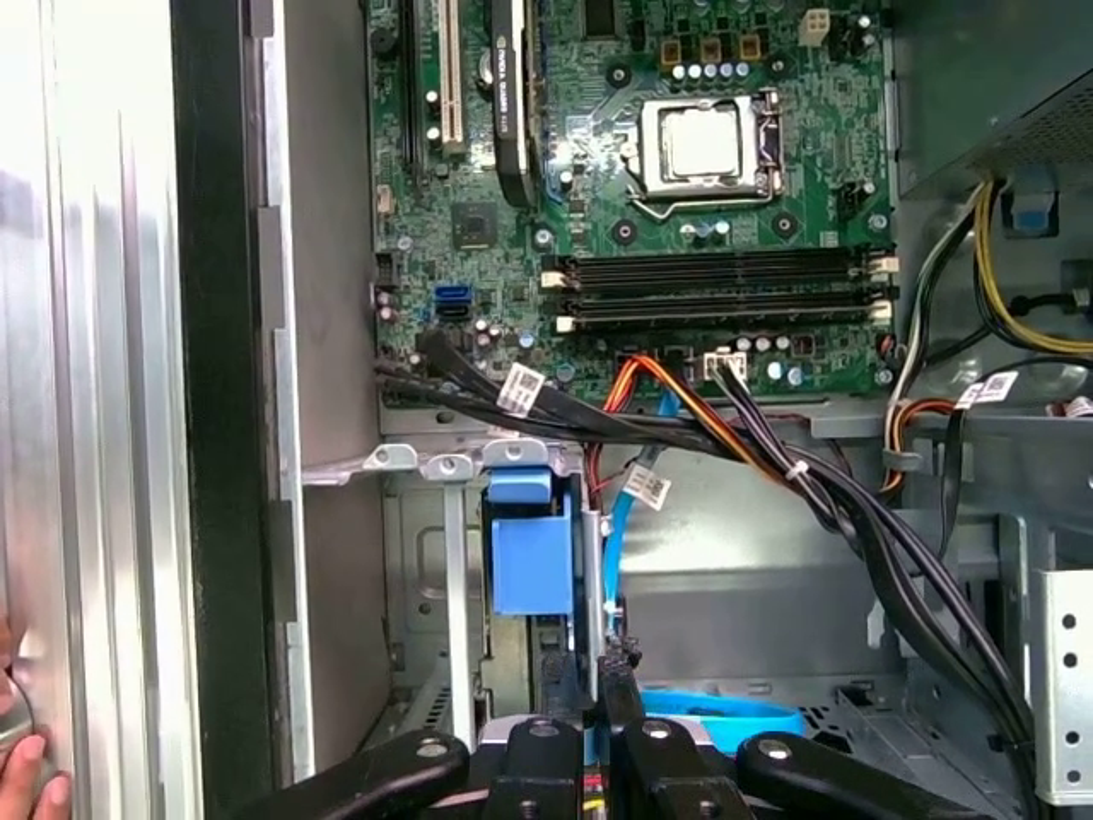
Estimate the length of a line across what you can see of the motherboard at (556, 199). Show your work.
Physical span ≈ 24.1 cm
Endpoints: (376, 199), (888, 199)
Span in pixels = 888 - 376 = 512 px
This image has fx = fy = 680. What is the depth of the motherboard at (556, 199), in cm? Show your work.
Distance = focal length * physical span / span in pixels = 680 * 24.1 / 512 = 32.0 cm
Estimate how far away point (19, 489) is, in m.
0.350
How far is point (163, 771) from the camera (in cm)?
35.1
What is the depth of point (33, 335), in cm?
34.9
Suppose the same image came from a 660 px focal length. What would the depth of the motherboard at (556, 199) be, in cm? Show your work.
Distance = focal length * physical span / span in pixels = 660 * 24.1 / 512 = 31.1 cm
